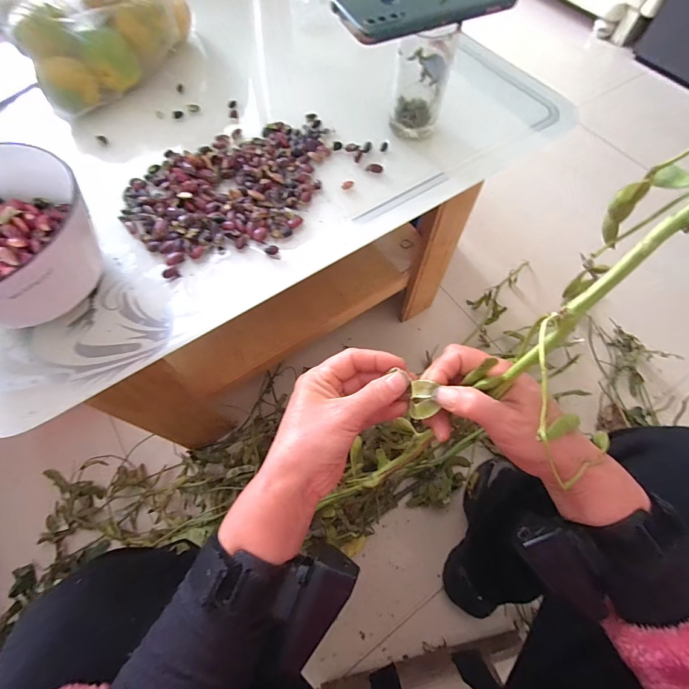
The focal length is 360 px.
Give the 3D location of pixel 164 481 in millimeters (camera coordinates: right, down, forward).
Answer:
(-359, 273, 716)

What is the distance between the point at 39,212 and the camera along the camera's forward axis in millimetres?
308

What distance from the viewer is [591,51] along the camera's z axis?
157.2cm

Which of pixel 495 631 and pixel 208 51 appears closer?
pixel 208 51

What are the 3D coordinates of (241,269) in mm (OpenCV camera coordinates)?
(-98, -72, 342)

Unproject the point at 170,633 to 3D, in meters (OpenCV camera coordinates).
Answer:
(-0.100, 0.165, 0.205)

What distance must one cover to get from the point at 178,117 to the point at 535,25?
213.2 cm

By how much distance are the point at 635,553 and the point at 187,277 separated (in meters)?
0.41

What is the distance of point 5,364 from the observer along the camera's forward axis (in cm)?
29.9

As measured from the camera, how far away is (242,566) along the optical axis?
8.48 inches

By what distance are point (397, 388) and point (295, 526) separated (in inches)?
4.62

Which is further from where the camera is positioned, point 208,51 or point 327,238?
point 208,51

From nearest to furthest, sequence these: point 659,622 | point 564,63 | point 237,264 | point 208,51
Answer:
1. point 659,622
2. point 237,264
3. point 208,51
4. point 564,63

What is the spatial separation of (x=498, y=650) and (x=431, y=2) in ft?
2.85

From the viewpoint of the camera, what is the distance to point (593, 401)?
804mm

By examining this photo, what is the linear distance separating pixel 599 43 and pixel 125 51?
1990mm

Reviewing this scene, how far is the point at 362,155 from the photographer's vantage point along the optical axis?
0.40m

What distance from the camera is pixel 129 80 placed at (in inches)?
17.43

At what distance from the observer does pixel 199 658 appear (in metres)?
0.20

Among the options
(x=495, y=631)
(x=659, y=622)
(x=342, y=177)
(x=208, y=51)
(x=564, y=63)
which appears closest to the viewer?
(x=659, y=622)

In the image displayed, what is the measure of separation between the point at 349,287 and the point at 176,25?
445 mm

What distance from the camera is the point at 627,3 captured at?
139.0 cm

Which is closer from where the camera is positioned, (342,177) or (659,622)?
(659,622)
